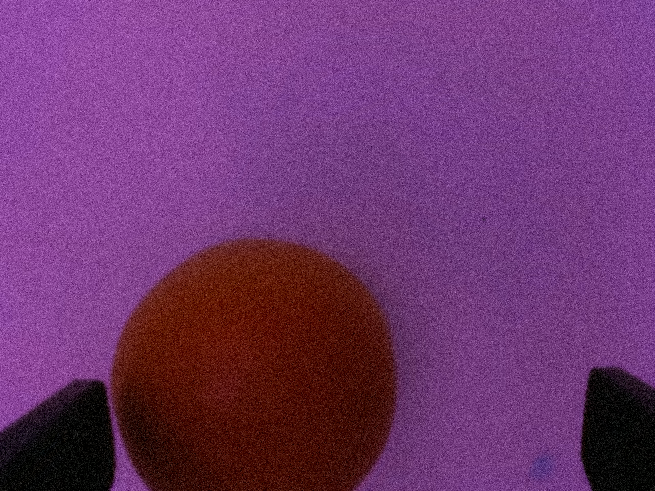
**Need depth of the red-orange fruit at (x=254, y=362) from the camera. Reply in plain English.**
That's 118 mm.

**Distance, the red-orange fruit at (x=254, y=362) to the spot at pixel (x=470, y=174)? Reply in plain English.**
I get 84 mm.

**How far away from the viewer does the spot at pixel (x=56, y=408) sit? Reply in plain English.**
Around 103 mm.

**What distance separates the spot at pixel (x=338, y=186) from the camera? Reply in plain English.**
Approximately 165 mm.

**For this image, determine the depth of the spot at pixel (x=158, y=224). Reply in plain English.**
I'd estimate 163 mm.

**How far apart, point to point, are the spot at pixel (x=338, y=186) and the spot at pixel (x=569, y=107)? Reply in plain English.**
65 mm or so.

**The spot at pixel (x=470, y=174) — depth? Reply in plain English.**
Depth: 168 mm.

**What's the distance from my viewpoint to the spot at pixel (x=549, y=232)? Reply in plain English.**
The depth is 174 mm.

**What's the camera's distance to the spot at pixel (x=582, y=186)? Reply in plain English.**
It's about 172 mm away.

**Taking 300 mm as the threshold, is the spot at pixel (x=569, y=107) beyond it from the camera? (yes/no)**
No.

